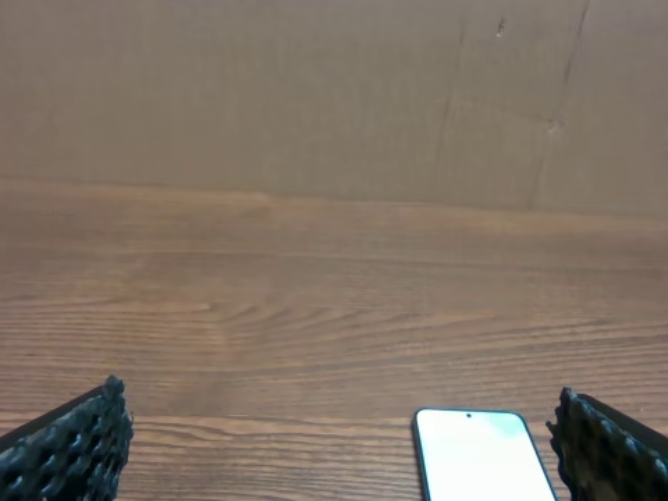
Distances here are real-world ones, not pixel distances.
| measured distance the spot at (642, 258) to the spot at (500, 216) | 17 cm |
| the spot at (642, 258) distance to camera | 53 cm |
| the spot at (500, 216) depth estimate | 61 cm |
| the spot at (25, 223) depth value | 50 cm |
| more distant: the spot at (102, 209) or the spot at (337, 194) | the spot at (337, 194) |
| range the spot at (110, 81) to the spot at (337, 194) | 31 cm |
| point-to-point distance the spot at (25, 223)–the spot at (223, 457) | 39 cm |
